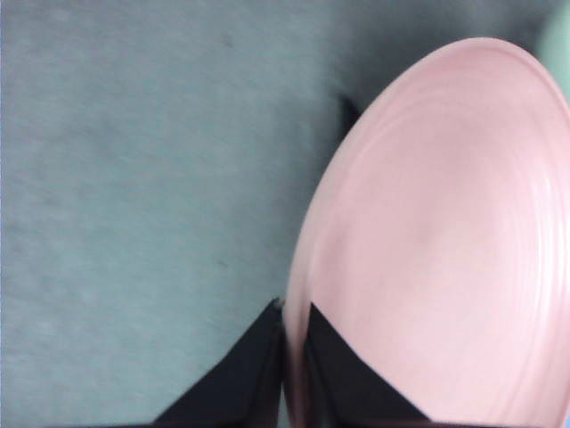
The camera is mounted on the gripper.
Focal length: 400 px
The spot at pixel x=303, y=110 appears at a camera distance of 42.5 centimeters.
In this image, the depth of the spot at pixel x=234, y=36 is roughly 45.1 centimeters.
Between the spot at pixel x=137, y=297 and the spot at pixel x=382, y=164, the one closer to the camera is the spot at pixel x=382, y=164.
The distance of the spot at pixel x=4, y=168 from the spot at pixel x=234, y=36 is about 30.3 centimeters.
